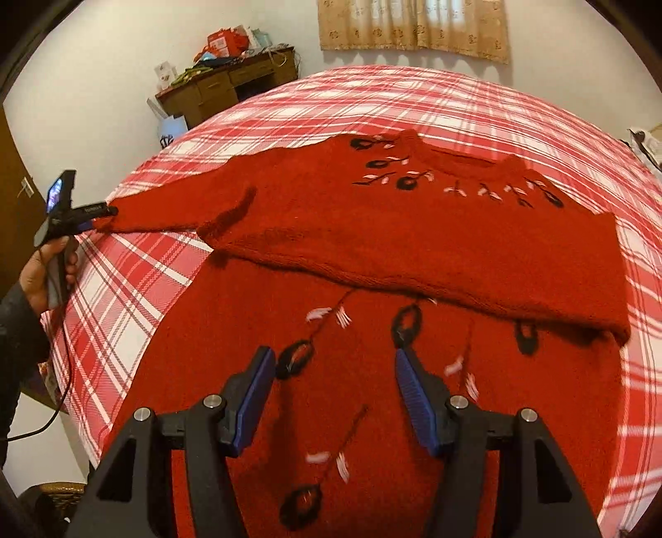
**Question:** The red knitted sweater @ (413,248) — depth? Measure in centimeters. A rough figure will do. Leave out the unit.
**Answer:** 17

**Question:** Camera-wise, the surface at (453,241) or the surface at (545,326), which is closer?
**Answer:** surface at (545,326)

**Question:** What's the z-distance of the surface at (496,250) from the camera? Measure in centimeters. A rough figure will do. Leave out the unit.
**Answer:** 16

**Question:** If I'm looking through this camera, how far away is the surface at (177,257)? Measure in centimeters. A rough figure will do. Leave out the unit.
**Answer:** 22

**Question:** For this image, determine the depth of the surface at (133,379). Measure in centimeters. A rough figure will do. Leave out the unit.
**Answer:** 15

